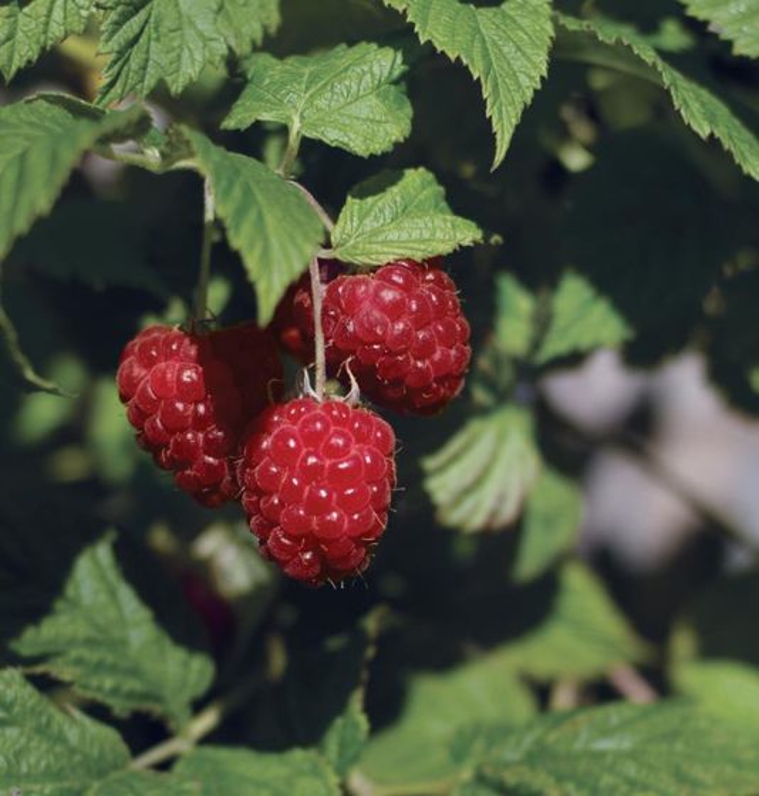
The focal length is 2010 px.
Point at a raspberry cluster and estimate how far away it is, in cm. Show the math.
Location: (302, 438)
Endpoints: (176, 481), (464, 319)
Size in pixels = √((464 - 176)² + (481 - 319)²) = 330 px
True size ≈ 4.0 cm
Depth = focal length × true size / size in pixels = 2010 × 4.0 / 330 = 24.4 cm
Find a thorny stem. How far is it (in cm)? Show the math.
Location: (205, 255)
Endpoints: (199, 320), (209, 182)
Size in pixels = √((209 - 199)² + (320 - 182)²) = 138 px
True size ≈ 1.7 cm
Depth = focal length × true size / size in pixels = 2010 × 1.7 / 138 = 24.8 cm
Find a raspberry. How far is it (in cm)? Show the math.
Location: (393, 334)
Endpoints: (293, 292), (468, 366)
Size in pixels = √((468 - 293)² + (366 - 292)²) = 190 px
True size ≈ 2.3 cm
Depth = focal length × true size / size in pixels = 2010 × 2.3 / 190 = 24.3 cm
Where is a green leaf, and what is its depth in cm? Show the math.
Location: (114, 644)
Endpoints: (58, 597), (189, 708)
Size in pixels = √((189 - 58)² + (708 - 597)²) = 172 px
True size ≈ 2.4 cm
Depth = focal length × true size / size in pixels = 2010 × 2.4 / 172 = 28.0 cm
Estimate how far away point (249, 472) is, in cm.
24.3
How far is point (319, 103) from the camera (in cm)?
25.0
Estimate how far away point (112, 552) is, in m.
0.290
